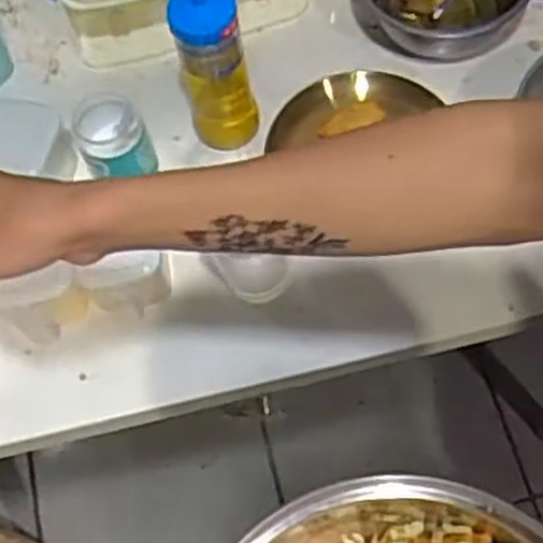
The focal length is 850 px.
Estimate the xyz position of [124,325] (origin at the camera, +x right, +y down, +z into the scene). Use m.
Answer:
(-0.134, 0.049, 0.786)

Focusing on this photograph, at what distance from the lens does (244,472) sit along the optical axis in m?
1.412

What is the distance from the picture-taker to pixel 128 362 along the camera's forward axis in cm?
77.7

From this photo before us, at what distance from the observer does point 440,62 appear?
87.1cm

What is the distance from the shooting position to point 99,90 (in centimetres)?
91.1

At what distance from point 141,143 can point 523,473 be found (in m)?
0.920

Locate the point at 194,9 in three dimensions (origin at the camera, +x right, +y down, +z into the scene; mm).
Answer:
(-64, -219, 718)

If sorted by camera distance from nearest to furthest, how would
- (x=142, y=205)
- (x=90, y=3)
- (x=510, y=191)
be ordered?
1. (x=510, y=191)
2. (x=142, y=205)
3. (x=90, y=3)

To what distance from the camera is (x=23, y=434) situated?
0.755 meters

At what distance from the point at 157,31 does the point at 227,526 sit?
2.722 feet

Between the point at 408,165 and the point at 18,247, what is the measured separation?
0.216m

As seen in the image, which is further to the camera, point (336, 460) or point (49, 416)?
point (336, 460)

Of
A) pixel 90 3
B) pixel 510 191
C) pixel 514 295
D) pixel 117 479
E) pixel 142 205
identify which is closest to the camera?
pixel 510 191

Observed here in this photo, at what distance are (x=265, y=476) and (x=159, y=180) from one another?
40.38 inches

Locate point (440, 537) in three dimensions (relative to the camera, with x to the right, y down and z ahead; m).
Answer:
(0.089, 0.141, 0.446)

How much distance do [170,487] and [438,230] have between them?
1068 mm

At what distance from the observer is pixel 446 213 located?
0.428 m

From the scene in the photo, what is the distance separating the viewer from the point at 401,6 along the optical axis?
907 millimetres

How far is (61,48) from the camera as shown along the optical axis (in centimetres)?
92.6

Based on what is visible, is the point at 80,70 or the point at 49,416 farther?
the point at 80,70

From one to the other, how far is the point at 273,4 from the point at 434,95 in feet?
0.708

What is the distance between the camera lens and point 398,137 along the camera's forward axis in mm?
431

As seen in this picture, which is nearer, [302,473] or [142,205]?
[142,205]
